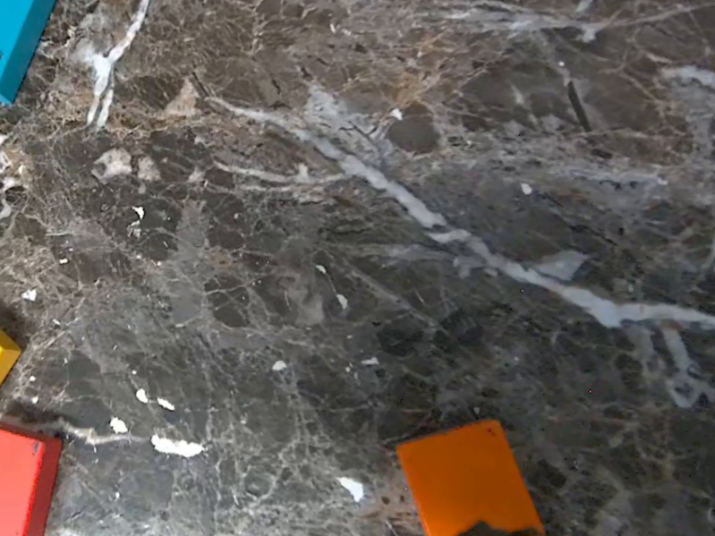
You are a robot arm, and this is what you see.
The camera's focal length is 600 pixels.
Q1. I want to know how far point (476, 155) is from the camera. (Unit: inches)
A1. 8.7 inches

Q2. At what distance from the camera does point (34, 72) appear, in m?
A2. 0.228 meters

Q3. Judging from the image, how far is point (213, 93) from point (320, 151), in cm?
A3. 4.7 centimeters

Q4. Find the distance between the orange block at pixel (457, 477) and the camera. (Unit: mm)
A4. 192 millimeters

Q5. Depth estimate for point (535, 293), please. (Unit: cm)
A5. 21.5 centimeters

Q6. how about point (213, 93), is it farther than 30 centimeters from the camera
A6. nope

